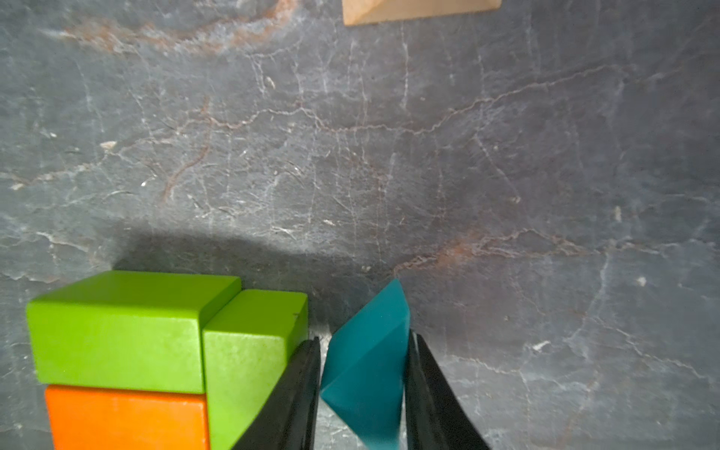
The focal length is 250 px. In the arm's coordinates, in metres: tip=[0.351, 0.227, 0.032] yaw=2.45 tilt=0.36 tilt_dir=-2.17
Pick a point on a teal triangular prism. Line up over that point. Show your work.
Teal triangular prism: pixel (366, 374)
Spot straight below the gripper: (368, 364)
Offset right in the image ≈ -0.001 m
Offset up in the image ≈ 0.001 m
Image right, in the arm's axes = (cos(yaw), sin(yaw)) = (cos(2.45), sin(2.45)) = (-0.770, 0.638)
Image up, in the arm's axes = (-sin(yaw), cos(yaw)) = (-0.638, -0.770)
Move = offset right × image right + offset up × image up = -0.001 × (-0.770, 0.638) + 0.001 × (-0.638, -0.770) = (0.000, -0.001) m
Target = tip + move = (0.351, 0.227) + (0.000, -0.001) = (0.351, 0.226) m
Distance to move = √(0.000² + (-0.001)²) = 0.001 m
Already lined up (within 0.02 m)? 0.001 < 0.02, so yes
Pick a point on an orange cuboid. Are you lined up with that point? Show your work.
Orange cuboid: pixel (124, 419)
Spot straight below the gripper: (368, 364)
Offset right in the image ≈ -0.089 m
Offset up in the image ≈ -0.019 m
Image right, in the arm's axes = (cos(yaw), sin(yaw)) = (cos(2.45), sin(2.45)) = (-0.770, 0.638)
Image up, in the arm's axes = (-sin(yaw), cos(yaw)) = (-0.638, -0.770)
Move = offset right × image right + offset up × image up = -0.089 × (-0.770, 0.638) + (-0.019) × (-0.638, -0.770) = (0.081, -0.042) m
Target = tip + move = (0.351, 0.227) + (0.081, -0.042) = (0.432, 0.185) m
Distance to move = √(0.081² + (-0.042)²) = 0.091 m
Lined up (within 0.02 m)? 0.091 ≥ 0.02, so no
